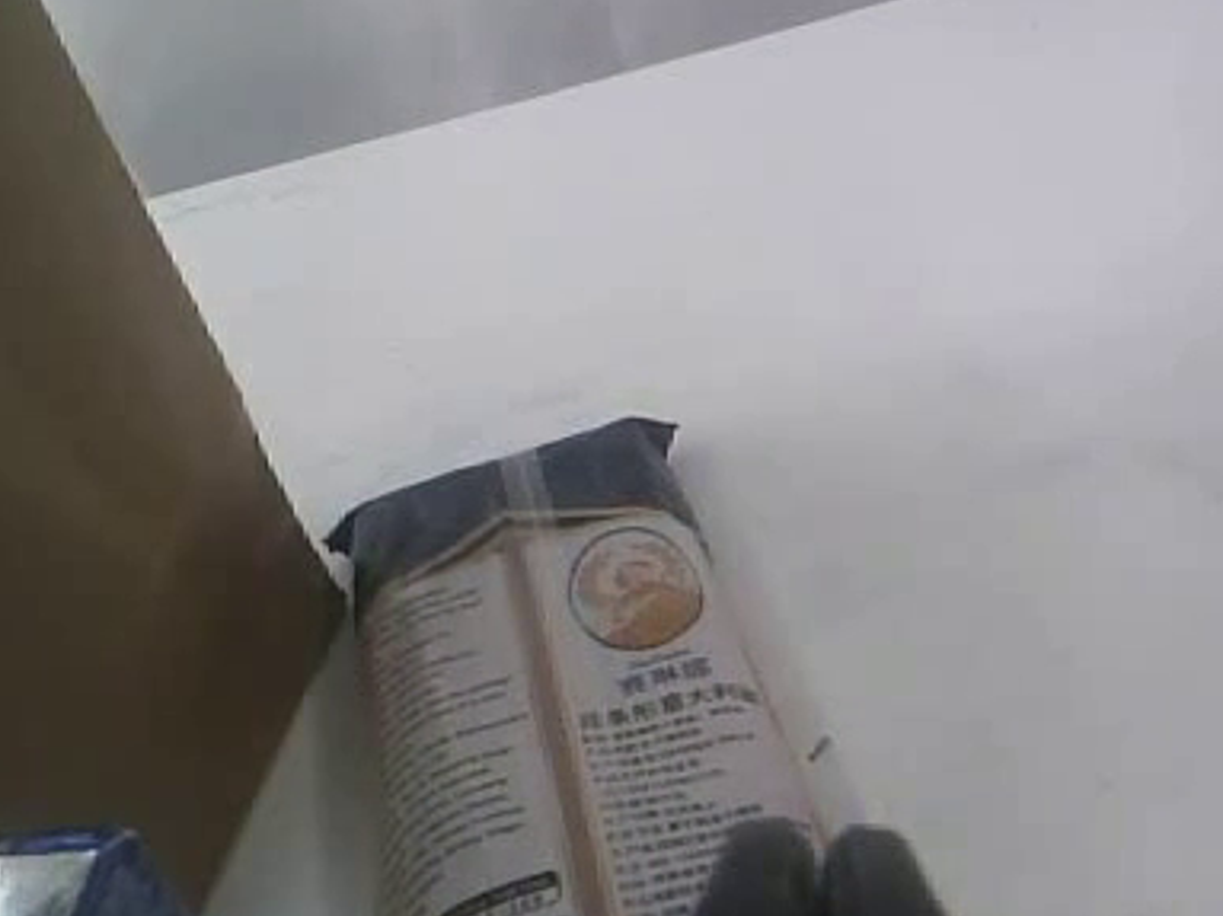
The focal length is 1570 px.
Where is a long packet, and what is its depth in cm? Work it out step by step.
Location: (509, 866)
Opposite edges: (385, 833), (808, 796)
Size in the image = sqrt((808 - 385)^2 + (833 - 796)^2) = 425 px
Real size ≈ 8.9 cm
Distance from the camera = focal length * real size / size in the image = 1570 * 8.9 / 425 = 32.9 cm
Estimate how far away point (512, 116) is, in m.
0.693
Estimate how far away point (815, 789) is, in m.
0.341
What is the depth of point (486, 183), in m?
0.642
